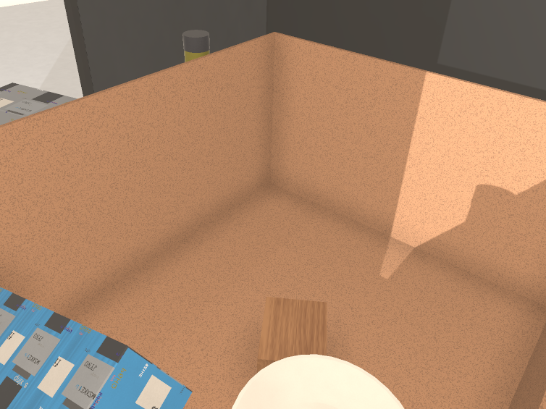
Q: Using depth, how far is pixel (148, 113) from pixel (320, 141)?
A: 9.3in
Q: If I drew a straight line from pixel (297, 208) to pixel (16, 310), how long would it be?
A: 15.7in
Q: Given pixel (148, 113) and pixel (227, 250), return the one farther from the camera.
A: pixel (227, 250)
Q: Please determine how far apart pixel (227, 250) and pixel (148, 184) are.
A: 5.2in
